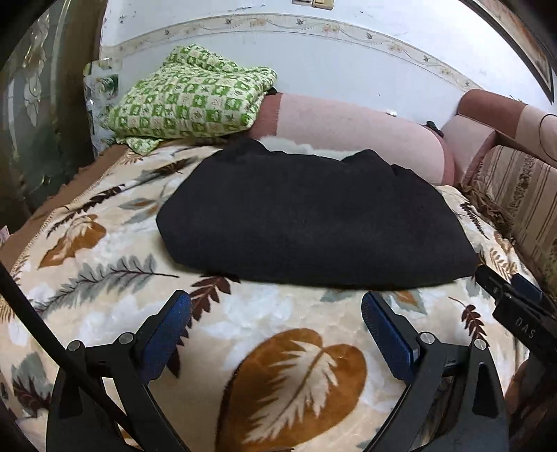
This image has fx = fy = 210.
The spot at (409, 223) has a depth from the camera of 9.0 inches.
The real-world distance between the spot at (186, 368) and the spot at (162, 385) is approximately 1.1 inches.
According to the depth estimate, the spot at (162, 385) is 4.9 inches from the camera.
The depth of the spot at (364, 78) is 26.0 inches.
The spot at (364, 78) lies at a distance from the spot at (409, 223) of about 30.7 inches.
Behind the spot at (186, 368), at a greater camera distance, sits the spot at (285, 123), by 16.5 inches.
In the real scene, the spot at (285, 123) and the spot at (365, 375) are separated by 24.0 inches, point to point.
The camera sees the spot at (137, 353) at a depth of 2.3 inches.
